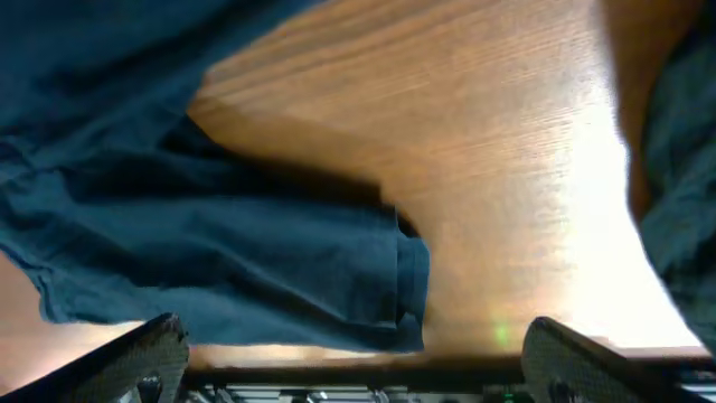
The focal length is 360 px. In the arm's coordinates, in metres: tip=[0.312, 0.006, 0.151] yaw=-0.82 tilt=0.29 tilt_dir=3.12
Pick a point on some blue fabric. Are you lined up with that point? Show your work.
Blue fabric: pixel (152, 228)
Going straight down, the gripper lands at: (410, 103)
Error right in the image ≈ -0.208 m
Error up in the image ≈ -0.120 m
Image right, in the arm's axes = (cos(yaw), sin(yaw)) = (cos(-0.82), sin(-0.82)) = (0.682, -0.731)
Image up, in the arm's axes = (-sin(yaw), cos(yaw)) = (0.731, 0.682)
Move = error right · image right + error up · image up = -0.208 · (0.682, -0.731) + (-0.120) · (0.731, 0.682) = (-0.230, 0.070) m
Goal = tip + move = (0.312, 0.006) + (-0.230, 0.070) = (0.082, 0.076) m
Length of the move = √((-0.230)² + 0.070²) = 0.240 m
Lined up (within 0.02 m)? 0.240 ≥ 0.02, so no
